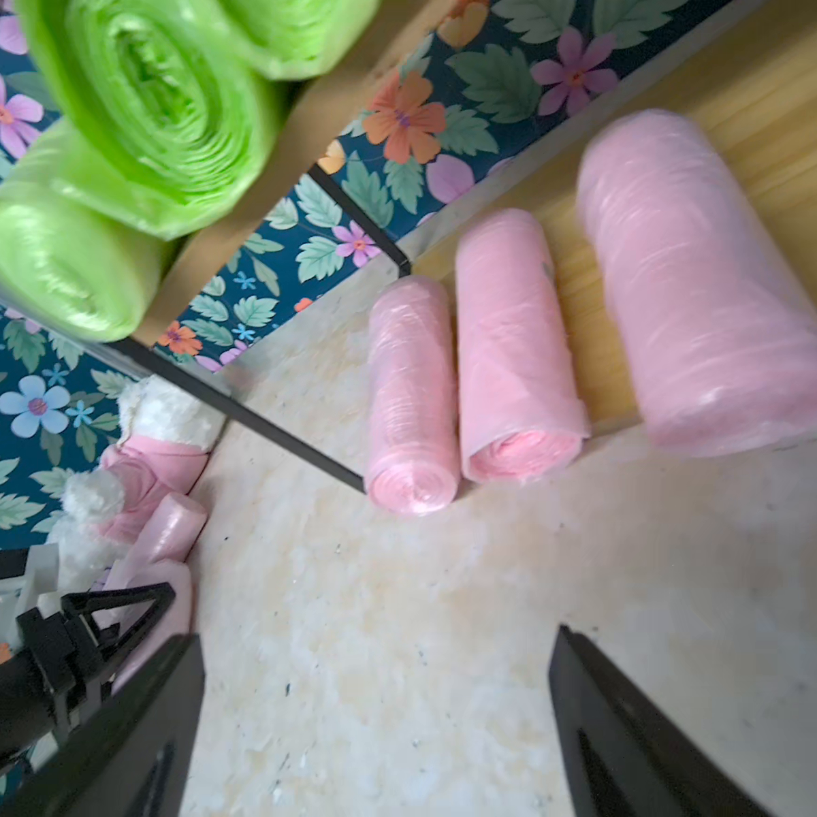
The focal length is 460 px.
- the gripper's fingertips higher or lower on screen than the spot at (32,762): higher
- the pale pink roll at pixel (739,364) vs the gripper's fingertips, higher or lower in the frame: higher
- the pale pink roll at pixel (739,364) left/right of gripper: right
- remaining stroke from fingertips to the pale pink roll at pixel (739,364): 62 millimetres
